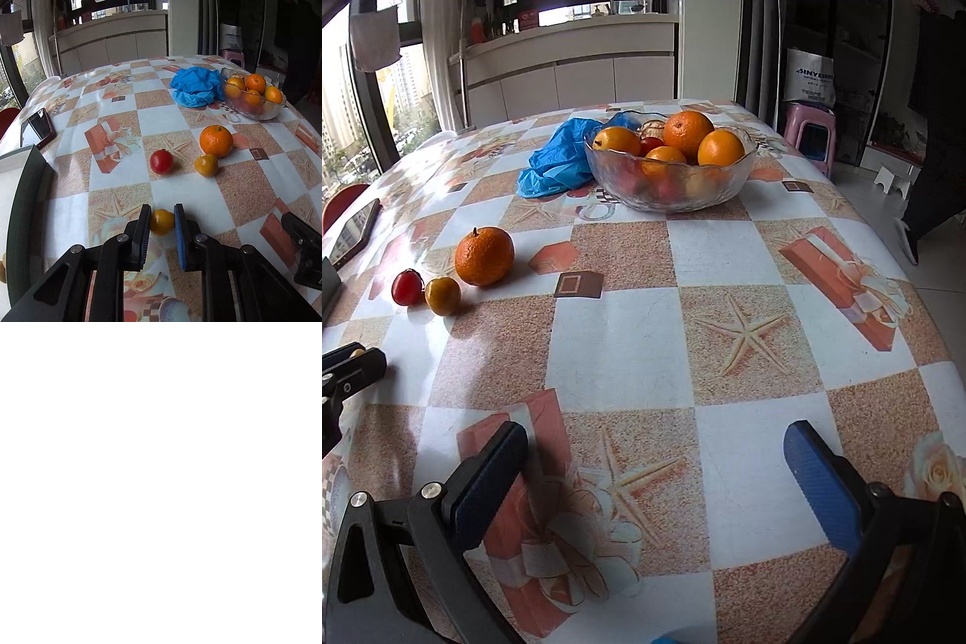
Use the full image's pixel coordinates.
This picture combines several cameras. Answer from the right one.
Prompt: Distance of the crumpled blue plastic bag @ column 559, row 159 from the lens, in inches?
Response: 8.7 in

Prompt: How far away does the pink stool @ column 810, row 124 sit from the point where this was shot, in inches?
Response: 45.1 in

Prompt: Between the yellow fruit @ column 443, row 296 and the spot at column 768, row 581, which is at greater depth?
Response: the yellow fruit @ column 443, row 296

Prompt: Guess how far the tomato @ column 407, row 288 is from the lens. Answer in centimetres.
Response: 15.1 cm

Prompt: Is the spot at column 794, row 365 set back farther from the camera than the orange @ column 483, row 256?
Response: nope

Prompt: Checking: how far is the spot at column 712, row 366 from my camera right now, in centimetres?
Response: 12.9 cm

